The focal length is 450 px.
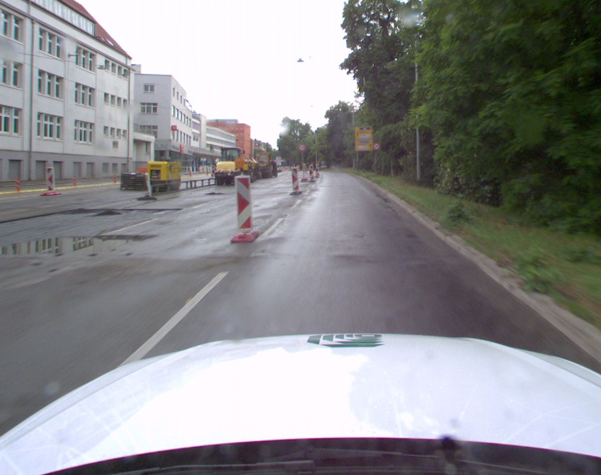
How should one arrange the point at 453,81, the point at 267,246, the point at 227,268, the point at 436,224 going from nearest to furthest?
the point at 227,268 < the point at 267,246 < the point at 436,224 < the point at 453,81

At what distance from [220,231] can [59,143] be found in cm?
4139

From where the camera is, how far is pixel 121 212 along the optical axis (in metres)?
14.9

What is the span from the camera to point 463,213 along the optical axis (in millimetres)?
9680

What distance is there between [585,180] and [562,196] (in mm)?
1176

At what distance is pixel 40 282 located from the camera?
6.16 m

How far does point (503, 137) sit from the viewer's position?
1153cm

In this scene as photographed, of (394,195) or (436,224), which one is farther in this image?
(394,195)

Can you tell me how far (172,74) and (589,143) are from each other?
78.3m

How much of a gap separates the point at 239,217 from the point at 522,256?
5.48 m

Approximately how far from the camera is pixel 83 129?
4820 centimetres

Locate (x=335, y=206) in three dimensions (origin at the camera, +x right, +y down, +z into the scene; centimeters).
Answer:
(117, -101, 1463)

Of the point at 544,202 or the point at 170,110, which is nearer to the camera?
the point at 544,202

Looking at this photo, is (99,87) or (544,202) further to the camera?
(99,87)

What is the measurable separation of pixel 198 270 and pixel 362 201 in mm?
10320

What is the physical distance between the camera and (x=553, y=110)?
30.2ft

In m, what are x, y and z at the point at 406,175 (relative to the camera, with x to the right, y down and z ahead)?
(7.36, -4.22, 30.66)

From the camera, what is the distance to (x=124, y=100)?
56.2 metres

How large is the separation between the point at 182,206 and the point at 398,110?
31.4 m

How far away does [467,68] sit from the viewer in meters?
10.9

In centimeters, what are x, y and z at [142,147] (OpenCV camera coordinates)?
(-2224, -1276, 6564)

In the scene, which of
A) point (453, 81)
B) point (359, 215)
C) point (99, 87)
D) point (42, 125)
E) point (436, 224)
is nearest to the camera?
point (436, 224)

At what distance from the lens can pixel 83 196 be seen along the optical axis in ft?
67.3
